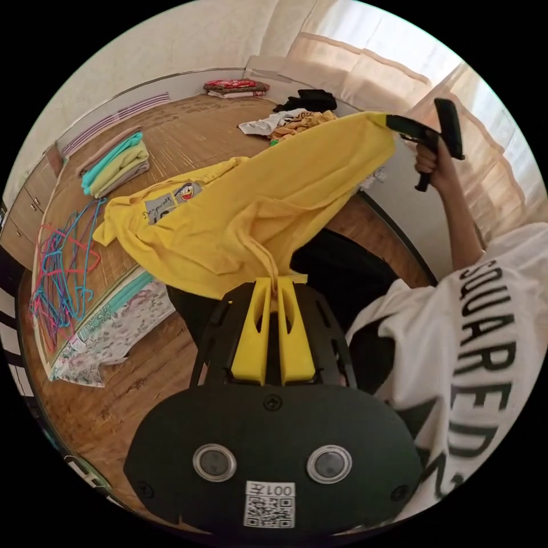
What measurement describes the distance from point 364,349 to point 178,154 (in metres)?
0.849

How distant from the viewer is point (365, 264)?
0.295m

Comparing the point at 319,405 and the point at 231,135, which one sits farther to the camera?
the point at 231,135

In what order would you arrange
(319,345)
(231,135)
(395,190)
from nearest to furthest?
(319,345) < (231,135) < (395,190)

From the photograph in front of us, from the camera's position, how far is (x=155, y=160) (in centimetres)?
44.7

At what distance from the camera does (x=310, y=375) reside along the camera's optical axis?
0.198ft

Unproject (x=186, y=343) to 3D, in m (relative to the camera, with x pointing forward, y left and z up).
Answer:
(0.765, 0.497, -0.364)

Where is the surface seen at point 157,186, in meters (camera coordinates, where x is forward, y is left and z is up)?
(0.377, 0.379, 0.287)

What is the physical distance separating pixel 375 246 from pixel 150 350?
1.885 metres

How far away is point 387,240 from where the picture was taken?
1.388 meters

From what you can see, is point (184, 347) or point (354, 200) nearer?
point (184, 347)

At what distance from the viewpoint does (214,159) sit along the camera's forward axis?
19.38 inches

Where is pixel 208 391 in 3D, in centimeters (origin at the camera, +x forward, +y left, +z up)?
(4.8, 2.6, -4.3)

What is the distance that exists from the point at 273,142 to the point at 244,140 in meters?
0.147

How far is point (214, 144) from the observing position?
1.786ft

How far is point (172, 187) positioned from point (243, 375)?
0.562 m

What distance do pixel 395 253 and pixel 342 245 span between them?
1494 millimetres

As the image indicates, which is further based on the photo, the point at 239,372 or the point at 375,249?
the point at 375,249

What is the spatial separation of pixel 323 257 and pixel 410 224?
177.1 cm

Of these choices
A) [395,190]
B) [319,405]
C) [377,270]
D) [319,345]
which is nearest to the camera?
[319,405]

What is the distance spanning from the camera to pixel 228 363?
2.49 inches

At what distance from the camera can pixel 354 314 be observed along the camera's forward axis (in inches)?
9.67

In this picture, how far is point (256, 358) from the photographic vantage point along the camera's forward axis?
0.220 ft
